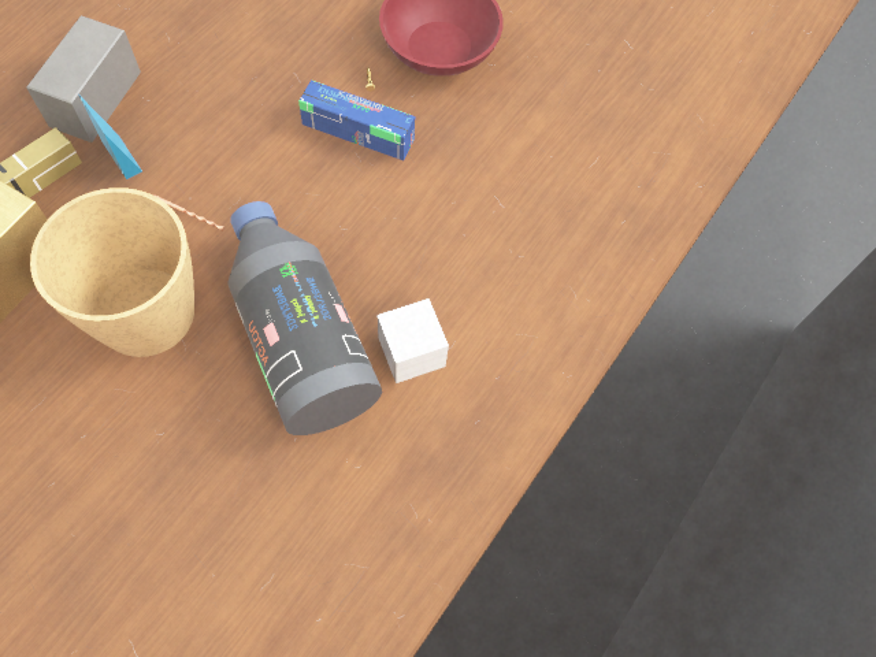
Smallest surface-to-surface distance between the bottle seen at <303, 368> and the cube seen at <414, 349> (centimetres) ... 1.5 cm
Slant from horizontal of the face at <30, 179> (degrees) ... 90°
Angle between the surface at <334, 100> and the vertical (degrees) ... 90°
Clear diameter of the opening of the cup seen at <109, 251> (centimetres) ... 8.6 cm
